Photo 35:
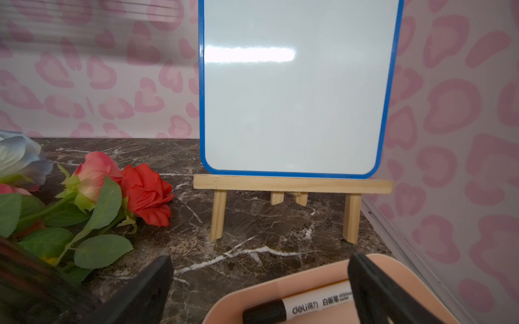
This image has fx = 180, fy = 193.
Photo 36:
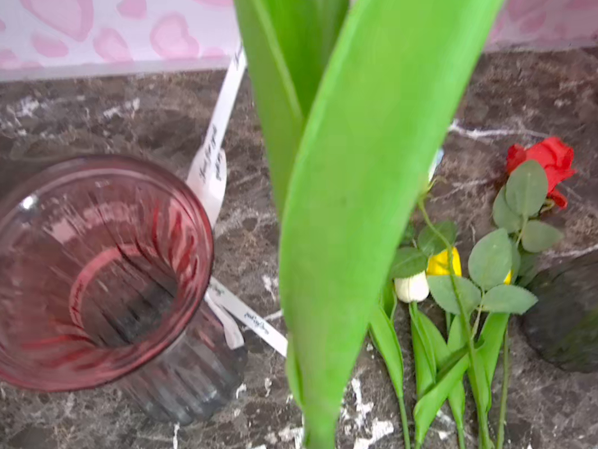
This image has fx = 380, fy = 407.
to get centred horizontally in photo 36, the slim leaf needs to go left.
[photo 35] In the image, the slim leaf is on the left.
